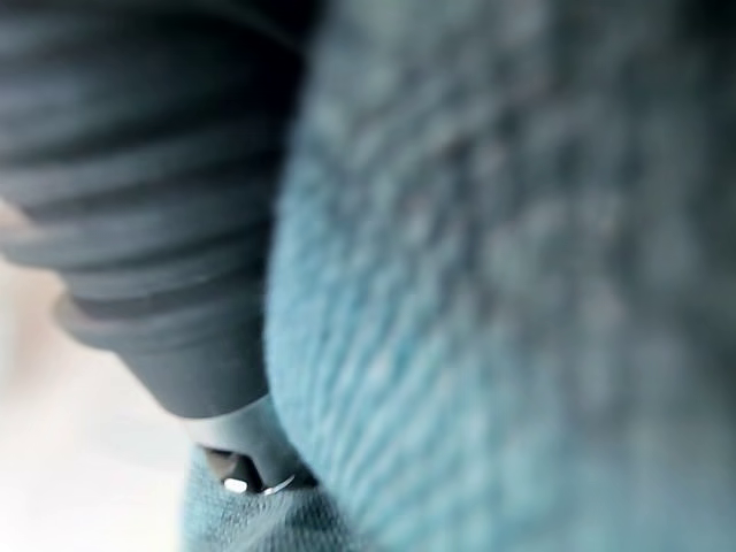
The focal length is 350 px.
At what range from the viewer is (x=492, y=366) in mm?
43

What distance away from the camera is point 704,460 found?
3.6 cm

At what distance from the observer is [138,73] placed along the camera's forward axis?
7.7 centimetres

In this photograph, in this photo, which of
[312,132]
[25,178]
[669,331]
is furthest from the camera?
[25,178]

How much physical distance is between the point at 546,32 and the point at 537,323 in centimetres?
3.8

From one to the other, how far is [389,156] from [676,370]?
0.144 feet

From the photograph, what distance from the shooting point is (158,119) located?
8.1 cm

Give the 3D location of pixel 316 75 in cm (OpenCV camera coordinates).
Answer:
(-1.0, -4.9, 7.9)

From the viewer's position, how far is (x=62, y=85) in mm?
76

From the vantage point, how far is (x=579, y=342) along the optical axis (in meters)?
0.044

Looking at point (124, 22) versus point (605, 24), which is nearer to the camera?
point (605, 24)

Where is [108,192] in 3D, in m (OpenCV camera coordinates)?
(-0.064, -0.025, 0.089)

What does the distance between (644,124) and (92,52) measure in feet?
0.333

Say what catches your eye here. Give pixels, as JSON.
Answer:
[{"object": "bulging teal fabric", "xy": [518, 288]}]

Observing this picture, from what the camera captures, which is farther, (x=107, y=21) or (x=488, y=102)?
(x=107, y=21)

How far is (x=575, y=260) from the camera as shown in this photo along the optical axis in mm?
41

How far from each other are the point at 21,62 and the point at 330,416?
3.96 inches

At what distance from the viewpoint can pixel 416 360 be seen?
5.0 centimetres
